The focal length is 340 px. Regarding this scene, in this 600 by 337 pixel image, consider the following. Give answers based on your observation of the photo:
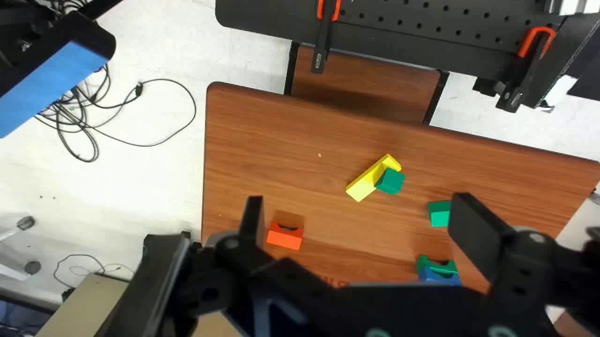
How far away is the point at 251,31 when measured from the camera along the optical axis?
50.8cm

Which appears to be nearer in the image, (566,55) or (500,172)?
(566,55)

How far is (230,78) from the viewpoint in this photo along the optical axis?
1.392m

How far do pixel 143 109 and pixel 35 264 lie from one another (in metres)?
1.640

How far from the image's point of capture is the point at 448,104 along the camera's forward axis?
1.293 m

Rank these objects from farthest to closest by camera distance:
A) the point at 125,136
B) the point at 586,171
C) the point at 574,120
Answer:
the point at 125,136
the point at 574,120
the point at 586,171

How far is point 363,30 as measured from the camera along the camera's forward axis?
47.4cm

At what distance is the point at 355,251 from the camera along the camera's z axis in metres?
0.651

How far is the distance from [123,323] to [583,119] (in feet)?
5.212

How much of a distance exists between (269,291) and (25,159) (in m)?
2.297

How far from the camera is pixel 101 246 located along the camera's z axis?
6.983ft

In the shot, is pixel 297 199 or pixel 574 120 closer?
pixel 297 199

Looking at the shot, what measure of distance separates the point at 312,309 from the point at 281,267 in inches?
0.71

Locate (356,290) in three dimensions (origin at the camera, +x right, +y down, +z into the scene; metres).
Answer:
(0.015, 0.033, 0.092)

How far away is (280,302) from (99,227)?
2298mm

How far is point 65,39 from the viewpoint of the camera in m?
0.270

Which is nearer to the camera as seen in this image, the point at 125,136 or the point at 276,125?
the point at 276,125

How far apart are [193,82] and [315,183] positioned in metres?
1.034

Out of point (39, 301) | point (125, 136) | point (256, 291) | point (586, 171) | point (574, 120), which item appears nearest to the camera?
point (256, 291)

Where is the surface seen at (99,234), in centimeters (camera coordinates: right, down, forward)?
(-121.3, 39.1, 207.1)

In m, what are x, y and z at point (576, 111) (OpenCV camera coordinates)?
(0.987, -0.209, 1.232)

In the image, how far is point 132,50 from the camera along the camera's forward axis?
1.402 meters

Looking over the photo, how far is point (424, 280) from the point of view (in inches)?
22.90
